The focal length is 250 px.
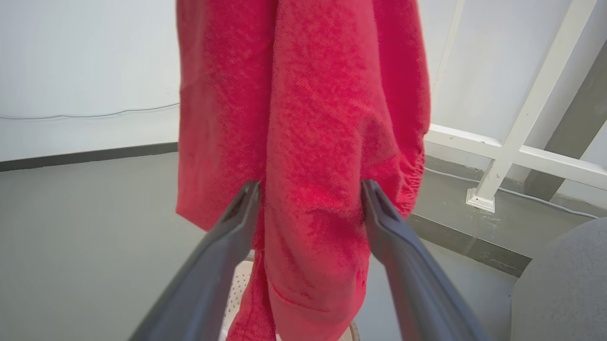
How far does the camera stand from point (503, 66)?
72.4cm

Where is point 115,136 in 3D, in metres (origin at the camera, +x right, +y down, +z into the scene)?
(-0.779, -0.141, 0.994)

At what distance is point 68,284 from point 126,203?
0.285 meters

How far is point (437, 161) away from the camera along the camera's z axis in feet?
2.909

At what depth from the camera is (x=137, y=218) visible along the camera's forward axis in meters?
0.738

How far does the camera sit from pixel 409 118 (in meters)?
0.135

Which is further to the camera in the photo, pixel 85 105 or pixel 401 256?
pixel 85 105

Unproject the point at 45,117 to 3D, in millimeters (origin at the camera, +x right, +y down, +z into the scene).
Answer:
(-986, -203, 887)

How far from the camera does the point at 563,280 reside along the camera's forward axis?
0.332m

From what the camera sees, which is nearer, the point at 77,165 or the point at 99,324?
the point at 99,324

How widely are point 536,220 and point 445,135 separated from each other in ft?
1.112

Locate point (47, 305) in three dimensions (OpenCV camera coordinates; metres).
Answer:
(-0.574, 0.304, 0.517)

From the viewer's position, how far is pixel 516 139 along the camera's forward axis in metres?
0.584

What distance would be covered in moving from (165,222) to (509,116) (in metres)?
1.113

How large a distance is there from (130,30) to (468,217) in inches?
46.69

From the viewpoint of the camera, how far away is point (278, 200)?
103mm

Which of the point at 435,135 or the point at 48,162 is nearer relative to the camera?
the point at 435,135

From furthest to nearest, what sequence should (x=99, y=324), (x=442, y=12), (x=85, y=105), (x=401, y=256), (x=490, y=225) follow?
(x=85, y=105), (x=442, y=12), (x=490, y=225), (x=99, y=324), (x=401, y=256)

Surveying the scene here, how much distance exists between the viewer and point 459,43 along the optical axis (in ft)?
2.457

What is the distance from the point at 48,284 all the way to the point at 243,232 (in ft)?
2.616

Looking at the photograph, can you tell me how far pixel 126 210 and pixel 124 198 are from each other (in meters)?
0.073

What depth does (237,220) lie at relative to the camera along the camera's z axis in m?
0.085

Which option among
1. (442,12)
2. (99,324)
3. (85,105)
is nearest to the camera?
(99,324)
